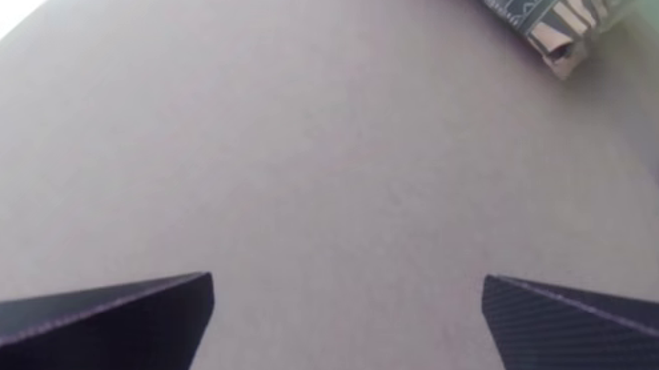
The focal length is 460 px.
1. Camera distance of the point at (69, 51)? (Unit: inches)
13.4 inches
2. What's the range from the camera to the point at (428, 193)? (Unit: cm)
38.4 centimeters
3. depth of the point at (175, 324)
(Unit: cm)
9.1 centimeters
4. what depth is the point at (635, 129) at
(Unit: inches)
19.2 inches
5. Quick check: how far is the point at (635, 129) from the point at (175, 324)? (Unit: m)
0.588 meters
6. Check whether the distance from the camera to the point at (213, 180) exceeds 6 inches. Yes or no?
Yes
